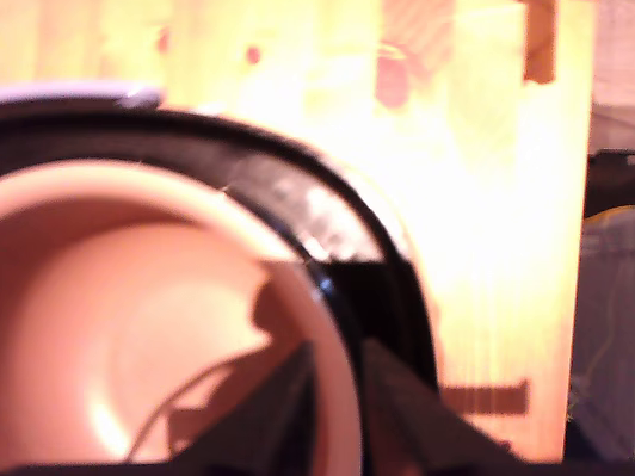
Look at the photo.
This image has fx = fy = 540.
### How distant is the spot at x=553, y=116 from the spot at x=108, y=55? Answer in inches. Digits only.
10.1

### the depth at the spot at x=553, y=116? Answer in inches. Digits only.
11.7

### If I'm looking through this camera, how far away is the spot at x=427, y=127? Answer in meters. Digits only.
0.301

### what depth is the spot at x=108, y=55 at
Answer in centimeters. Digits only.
31.8

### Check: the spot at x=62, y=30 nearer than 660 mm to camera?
Yes.

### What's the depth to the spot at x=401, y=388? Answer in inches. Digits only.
4.0

